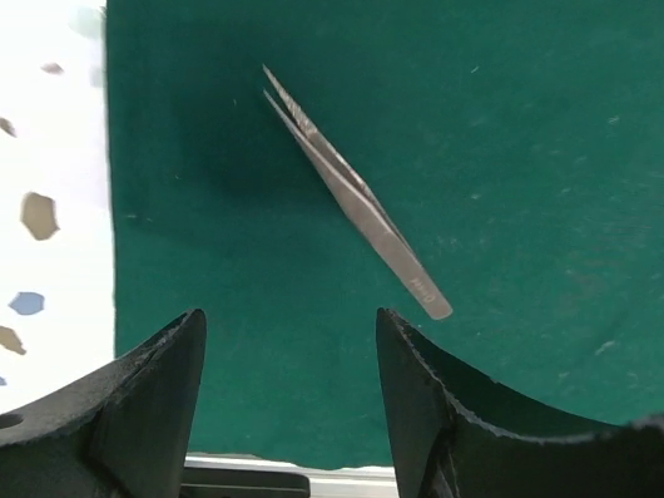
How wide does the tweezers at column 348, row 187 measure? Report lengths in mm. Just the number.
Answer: 11
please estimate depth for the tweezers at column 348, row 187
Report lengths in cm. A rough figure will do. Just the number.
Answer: 17
